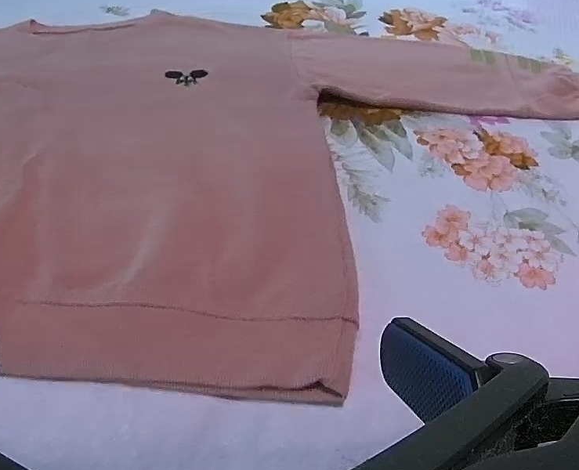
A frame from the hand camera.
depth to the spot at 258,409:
30 centimetres.
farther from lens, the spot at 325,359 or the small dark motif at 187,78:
The small dark motif at 187,78.
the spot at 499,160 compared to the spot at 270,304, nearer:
The spot at 270,304.
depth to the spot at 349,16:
75 centimetres.
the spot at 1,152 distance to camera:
46 centimetres.
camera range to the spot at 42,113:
52 centimetres.
